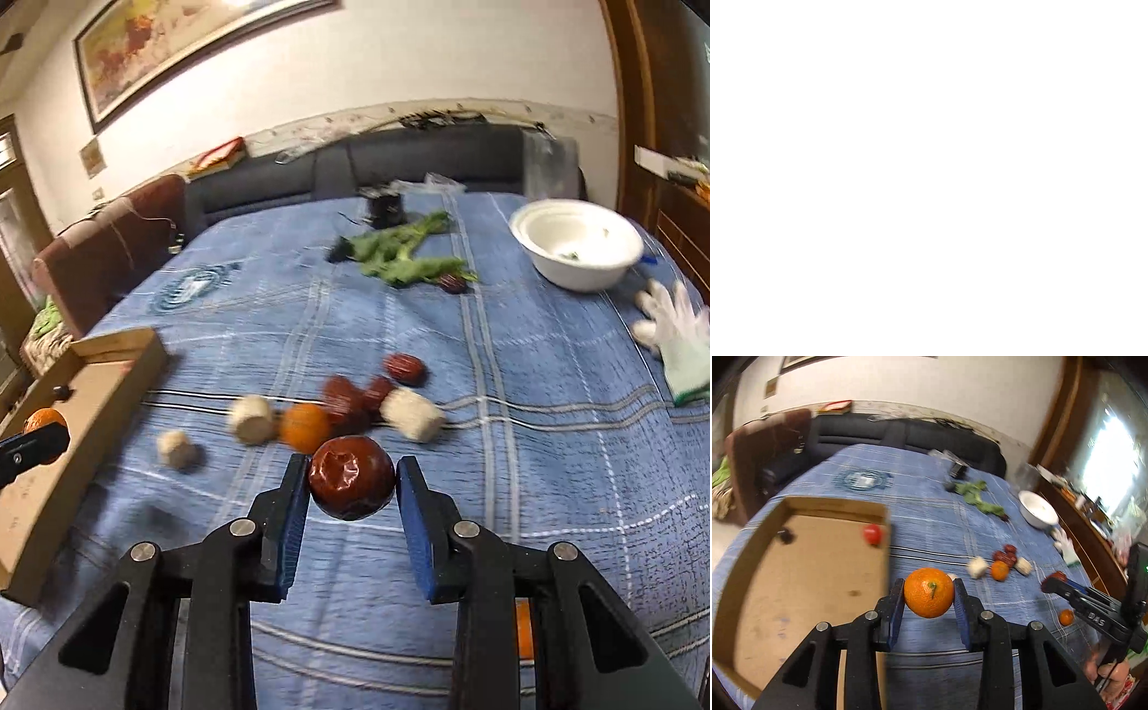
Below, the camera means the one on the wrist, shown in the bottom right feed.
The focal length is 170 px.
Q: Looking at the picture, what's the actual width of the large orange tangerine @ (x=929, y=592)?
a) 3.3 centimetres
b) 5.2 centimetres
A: a
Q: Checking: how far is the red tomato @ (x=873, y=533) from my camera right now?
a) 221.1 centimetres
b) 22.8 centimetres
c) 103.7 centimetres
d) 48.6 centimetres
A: b
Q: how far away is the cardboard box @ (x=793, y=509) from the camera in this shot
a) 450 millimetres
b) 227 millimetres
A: b
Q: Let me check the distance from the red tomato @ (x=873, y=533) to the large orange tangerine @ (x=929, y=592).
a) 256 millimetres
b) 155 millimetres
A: b
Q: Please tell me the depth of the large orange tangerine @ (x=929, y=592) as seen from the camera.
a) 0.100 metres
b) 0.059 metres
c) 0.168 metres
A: a
